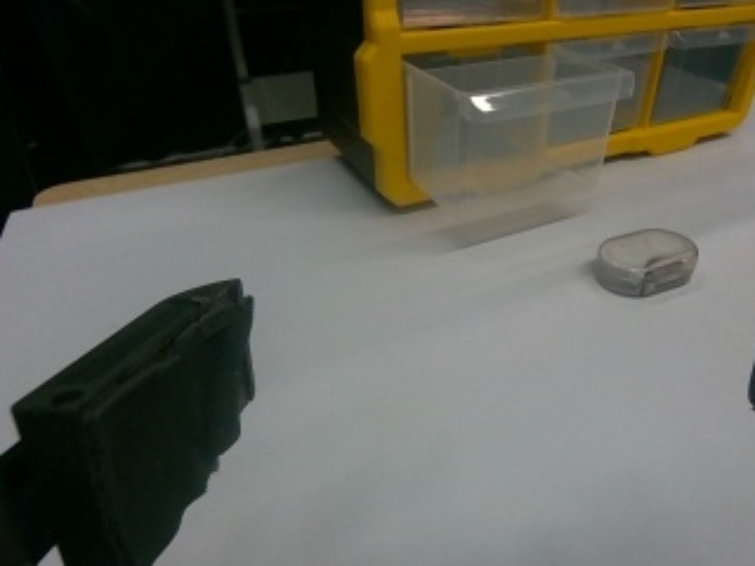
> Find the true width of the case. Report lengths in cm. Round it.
6 centimetres
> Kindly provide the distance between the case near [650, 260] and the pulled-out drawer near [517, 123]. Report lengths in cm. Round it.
11 centimetres or so.
